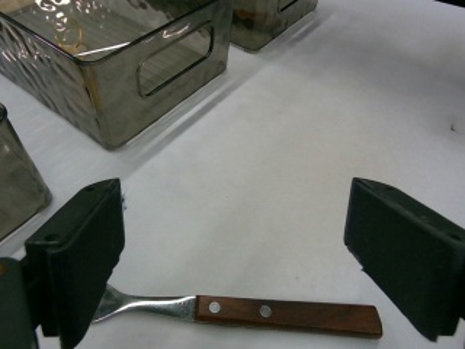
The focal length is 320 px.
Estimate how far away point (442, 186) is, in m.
0.231
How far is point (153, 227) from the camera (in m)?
0.201
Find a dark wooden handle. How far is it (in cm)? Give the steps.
Position in the image: (350, 320)
Edge pixels: (195, 308), (379, 322)
Apparent span = √((379 - 195)² + (322 - 308)²) = 185 px
True span ≈ 9.6 cm
Distance from the camera = focal length · true span / apparent span = 320 · 9.6 / 185 = 16.6 cm
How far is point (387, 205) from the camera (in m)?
0.081
